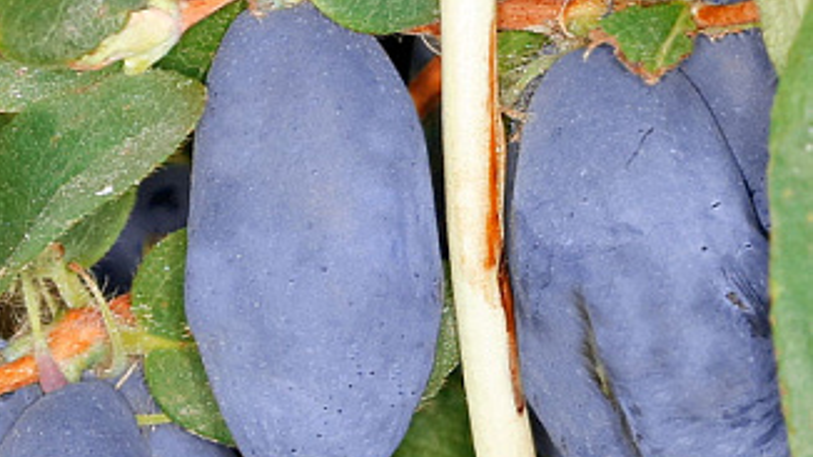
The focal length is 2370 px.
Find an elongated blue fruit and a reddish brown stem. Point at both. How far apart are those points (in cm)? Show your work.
Elongated blue fruit: pixel (312, 250), depth ≈ 10.2 cm
Reddish brown stem: pixel (592, 8), depth ≈ 10.6 cm
Offset across the image ≈ 1.7 cm
Depth offset = 10.6 - 10.2 = 0.4 cm
Distance = √(offset across the image² + depth offset²) = √(1.7² + 0.4²) = 1.7 cm
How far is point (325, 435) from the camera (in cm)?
10.5
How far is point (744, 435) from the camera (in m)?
0.103
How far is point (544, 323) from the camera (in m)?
0.104
